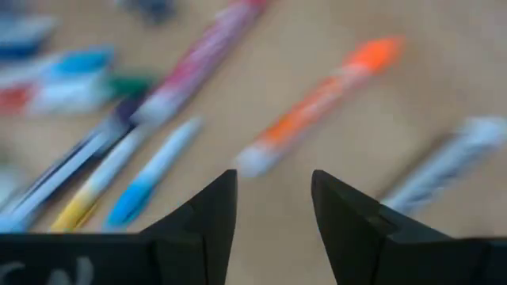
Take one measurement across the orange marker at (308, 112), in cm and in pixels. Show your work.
Actual span ~ 13.5 cm
Endpoints: (240, 172), (394, 38)
Apparent span = sqrt((394 - 240)**2 + (172 - 38)**2) = 204 px
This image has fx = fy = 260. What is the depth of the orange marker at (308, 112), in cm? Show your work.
Distance from the camera = focal length * actual span / apparent span = 260 * 13.5 / 204 = 17.2 cm
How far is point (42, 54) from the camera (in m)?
0.192
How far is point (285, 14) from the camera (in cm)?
17.8
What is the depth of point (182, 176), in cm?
17.4
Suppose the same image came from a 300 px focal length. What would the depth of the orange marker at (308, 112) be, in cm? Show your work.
Distance from the camera = focal length * actual span / apparent span = 300 * 13.5 / 204 = 19.9 cm
